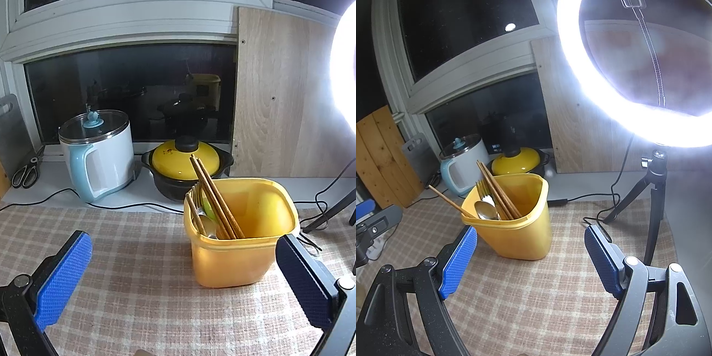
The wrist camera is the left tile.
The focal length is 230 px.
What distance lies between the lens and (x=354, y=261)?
12.81 inches

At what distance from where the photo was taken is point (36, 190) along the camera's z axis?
1.677 ft

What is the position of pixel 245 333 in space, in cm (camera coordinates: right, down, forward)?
(9.6, 22.4, 25.7)

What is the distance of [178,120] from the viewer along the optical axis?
1.951ft

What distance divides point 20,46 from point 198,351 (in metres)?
0.76

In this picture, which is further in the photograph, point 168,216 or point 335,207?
point 168,216

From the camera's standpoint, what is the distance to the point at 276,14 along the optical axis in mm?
353

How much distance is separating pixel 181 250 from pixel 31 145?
59.8 centimetres

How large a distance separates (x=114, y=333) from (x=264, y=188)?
0.31 m

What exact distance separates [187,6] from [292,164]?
1.504 ft

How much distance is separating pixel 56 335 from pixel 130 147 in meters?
0.41

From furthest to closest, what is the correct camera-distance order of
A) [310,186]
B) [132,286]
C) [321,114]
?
[310,186] > [321,114] > [132,286]

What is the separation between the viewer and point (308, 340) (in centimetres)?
22.8

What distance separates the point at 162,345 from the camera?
0.25m

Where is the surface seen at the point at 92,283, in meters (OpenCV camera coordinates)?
(-0.141, 0.174, 0.323)

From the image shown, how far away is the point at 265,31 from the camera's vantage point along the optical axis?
1.239ft

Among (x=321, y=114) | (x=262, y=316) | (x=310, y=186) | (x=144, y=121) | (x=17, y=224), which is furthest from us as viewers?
(x=144, y=121)

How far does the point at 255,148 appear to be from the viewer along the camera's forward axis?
1.697 ft

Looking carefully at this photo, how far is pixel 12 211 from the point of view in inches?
17.47

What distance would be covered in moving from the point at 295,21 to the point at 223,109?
303mm

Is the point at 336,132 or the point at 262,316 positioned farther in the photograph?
the point at 336,132

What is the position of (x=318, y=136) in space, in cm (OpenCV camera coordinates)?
(36.0, -10.4, 49.0)

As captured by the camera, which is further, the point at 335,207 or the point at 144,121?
the point at 144,121
